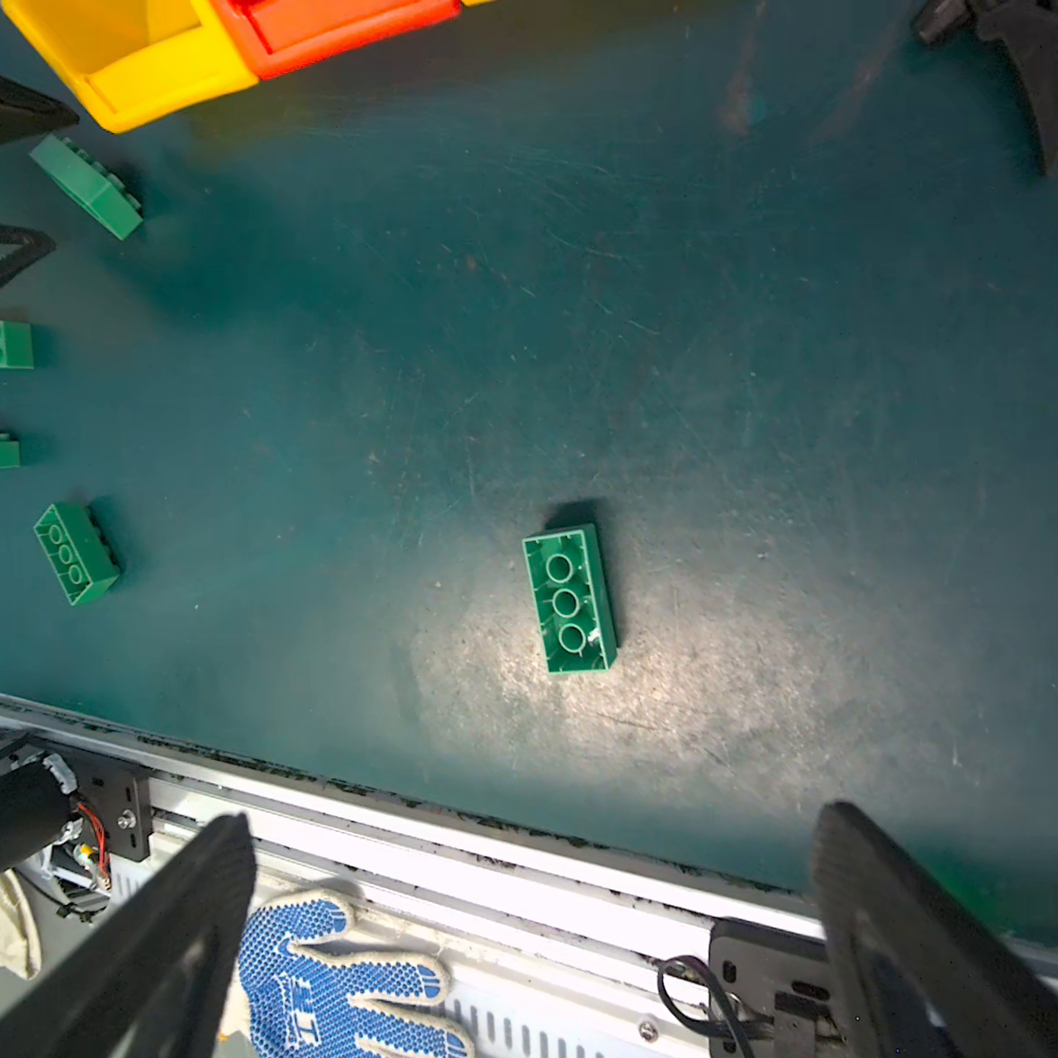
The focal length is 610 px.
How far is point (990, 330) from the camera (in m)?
0.23
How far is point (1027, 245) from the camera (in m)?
0.23
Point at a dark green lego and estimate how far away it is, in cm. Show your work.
Position in the image: (564, 560)
Opposite edges: (558, 531), (585, 670)
Apparent size = √((585 - 558)² + (670 - 531)²) = 142 px
Physical size ≈ 6.4 cm
Distance from the camera = focal length · physical size / apparent size = 610 · 6.4 / 142 = 27.5 cm
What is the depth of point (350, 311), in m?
0.34
